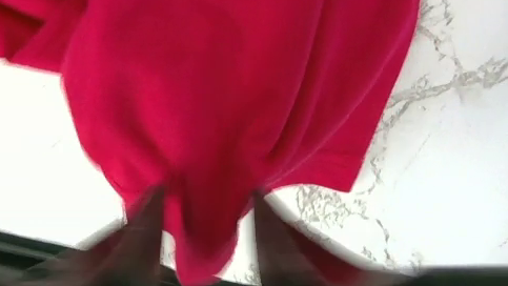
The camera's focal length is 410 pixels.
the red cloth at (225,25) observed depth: 14.9 cm
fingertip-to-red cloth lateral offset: right by 0.7 cm
